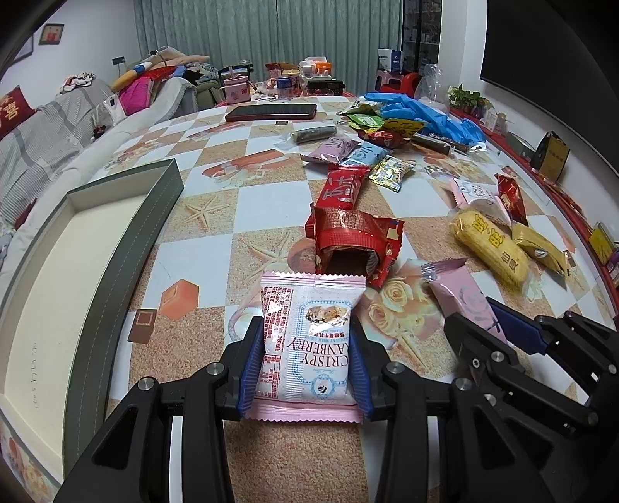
(1) Estimate the true distance between point [221, 363] and point [434, 443]. [mm]
Solution: 111
(2) Camera distance of point [434, 443]? [mm]
Solution: 81
(3) Please tell me whether point [363, 101] or point [221, 363] is farther from the camera.
Solution: point [363, 101]
(4) Taking point [420, 372] as the closer one, how much farther is point [439, 160]? [mm]
Solution: 146
(5) Would you say point [382, 79] or point [300, 72] is farther from the camera?
Solution: point [382, 79]
